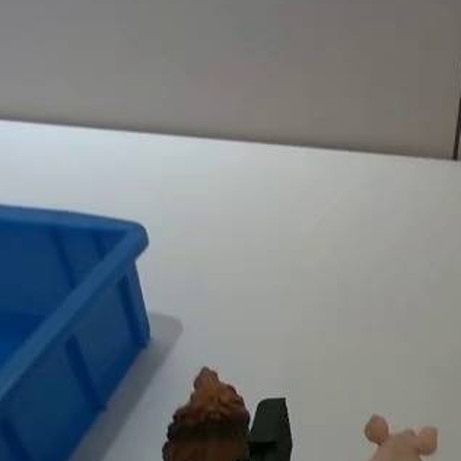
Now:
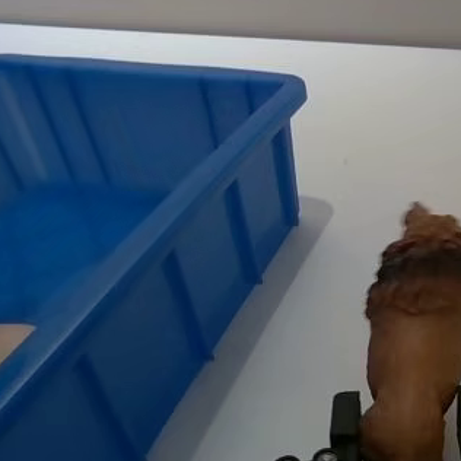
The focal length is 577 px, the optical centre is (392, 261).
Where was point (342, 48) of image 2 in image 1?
[214, 143]
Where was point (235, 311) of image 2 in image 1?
[80, 439]
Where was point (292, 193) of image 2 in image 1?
[139, 323]
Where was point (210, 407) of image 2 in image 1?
out of view
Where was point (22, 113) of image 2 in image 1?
out of view
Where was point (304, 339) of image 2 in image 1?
out of view
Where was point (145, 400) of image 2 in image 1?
out of view
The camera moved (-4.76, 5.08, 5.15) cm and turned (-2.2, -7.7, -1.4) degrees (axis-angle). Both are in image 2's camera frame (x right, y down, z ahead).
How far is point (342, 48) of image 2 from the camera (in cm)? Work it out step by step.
In image 1: (214, 143)
Lens distortion: small
Without the rotation = (214, 143) rotated by (2.2, 7.7, 1.4) degrees = (298, 120)
Shift in y = 120 - 48 = 72 px
Pixels from centre = 120 - 261 = -141 px
Depth = (focal length × move down - pixels from centre × move ahead) / shift = (577 × 5.08 - (-141) × 5.15) / 72 = (2931.16 - (-726.15)) / 72 = 3657.31 / 72 = 50.8 cm
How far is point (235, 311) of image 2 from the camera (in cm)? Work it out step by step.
In image 1: (80, 439)
Lens distortion: small
Without the rotation = (80, 439) rotated by (2.2, 7.7, 1.4) degrees = (173, 399)
Shift in y = 399 - 311 = 88 px
Pixels from centre = 399 - 261 = 138 px
Depth = (focal length × move down - pixels from centre × move ahead) / shift = (577 × 5.08 - 138 × 5.15) / 88 = (2931.16 - 710.7) / 88 = 2220.46 / 88 = 25.2 cm
